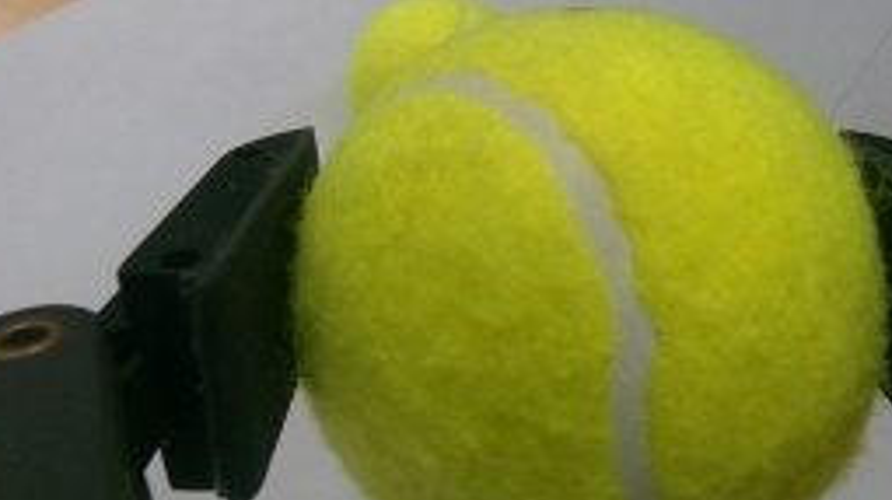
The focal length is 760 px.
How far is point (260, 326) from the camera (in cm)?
8.5
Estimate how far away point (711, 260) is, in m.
0.070
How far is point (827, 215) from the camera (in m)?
0.076
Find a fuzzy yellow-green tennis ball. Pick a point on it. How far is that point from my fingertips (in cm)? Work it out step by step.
Where the fingertips would meet: at (557, 215), depth: about 10.8 cm
Fuzzy yellow-green tennis ball: at (589, 309), depth: about 7.0 cm
Ahead = object depth - fingertip depth = 7.0 - 10.8 = -3.8 cm
Right of the fingertips: about 0.1 cm
Down from the fingertips: about 1.0 cm
Distance = sqrt(ahead^2 + right^2 + down^2) = sqrt((-3.8)^2 + 0.1^2 + 1.0^2) = 3.9 cm
